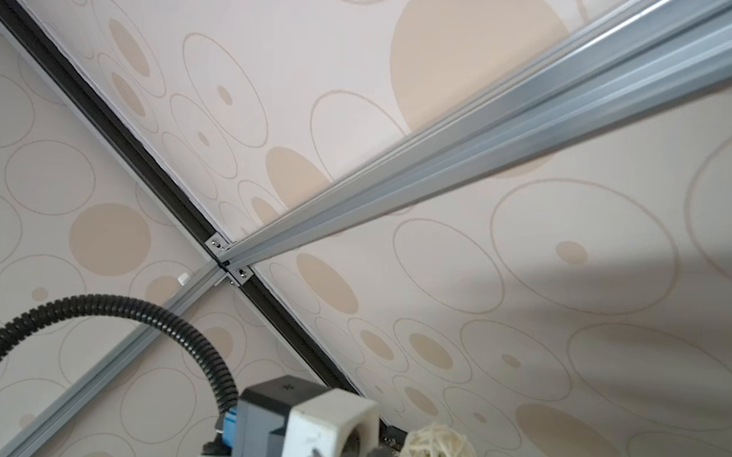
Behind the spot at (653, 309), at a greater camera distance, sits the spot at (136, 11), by 5.7 inches.
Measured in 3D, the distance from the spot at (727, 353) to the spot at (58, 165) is 30.2 inches.
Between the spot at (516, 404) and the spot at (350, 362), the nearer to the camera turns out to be the spot at (516, 404).
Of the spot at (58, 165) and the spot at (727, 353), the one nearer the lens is the spot at (727, 353).
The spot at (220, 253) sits 24.9 inches from the camera.
